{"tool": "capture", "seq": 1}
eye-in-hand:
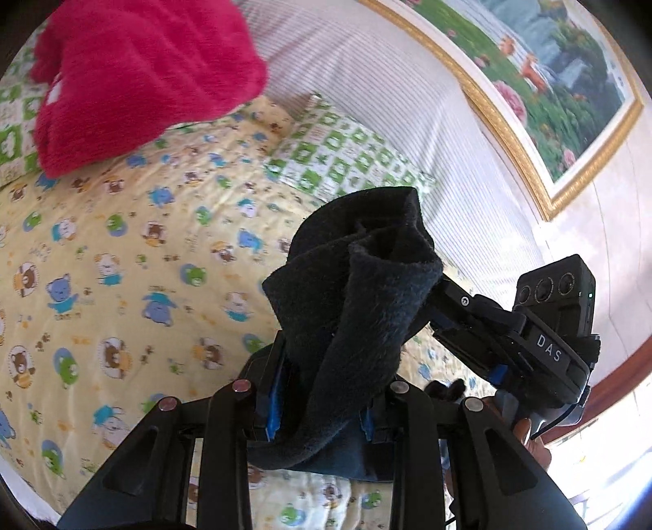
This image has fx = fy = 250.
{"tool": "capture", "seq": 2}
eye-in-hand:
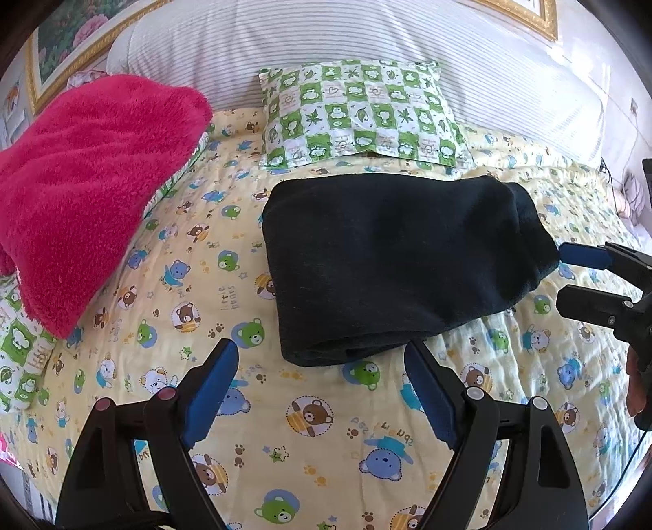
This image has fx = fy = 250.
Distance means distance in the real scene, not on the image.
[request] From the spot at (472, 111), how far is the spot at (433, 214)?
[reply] 44.3 cm
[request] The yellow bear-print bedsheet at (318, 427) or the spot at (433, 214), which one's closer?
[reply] the yellow bear-print bedsheet at (318, 427)
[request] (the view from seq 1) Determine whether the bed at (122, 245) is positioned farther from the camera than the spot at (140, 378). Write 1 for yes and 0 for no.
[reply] 1
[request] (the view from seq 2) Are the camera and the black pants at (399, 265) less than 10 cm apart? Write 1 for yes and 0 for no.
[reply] 0
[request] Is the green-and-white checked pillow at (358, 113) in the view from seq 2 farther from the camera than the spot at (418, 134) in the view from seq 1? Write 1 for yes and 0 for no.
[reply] 0
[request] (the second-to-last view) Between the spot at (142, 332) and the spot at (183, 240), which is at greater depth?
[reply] the spot at (183, 240)
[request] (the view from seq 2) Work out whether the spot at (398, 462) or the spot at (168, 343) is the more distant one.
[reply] the spot at (168, 343)
